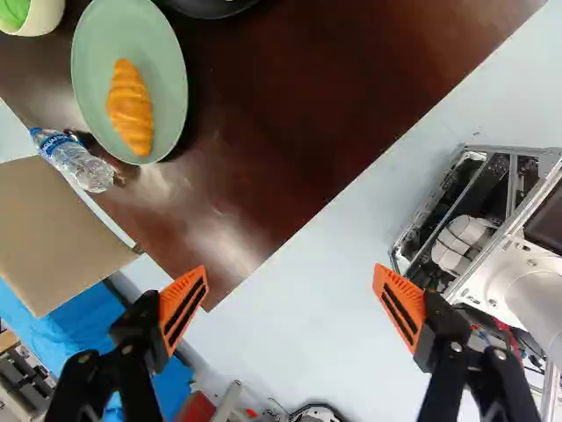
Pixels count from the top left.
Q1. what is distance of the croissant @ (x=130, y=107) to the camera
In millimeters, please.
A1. I'd say 326mm.

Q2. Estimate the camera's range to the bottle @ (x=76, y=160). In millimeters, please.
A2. 389mm.

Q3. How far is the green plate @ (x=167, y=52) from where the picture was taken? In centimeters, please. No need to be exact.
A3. Approximately 31cm.

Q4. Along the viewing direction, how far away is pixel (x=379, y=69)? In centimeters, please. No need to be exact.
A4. Close to 25cm.

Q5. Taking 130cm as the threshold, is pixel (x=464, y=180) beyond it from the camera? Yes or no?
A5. No

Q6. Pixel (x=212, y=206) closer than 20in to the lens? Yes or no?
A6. Yes

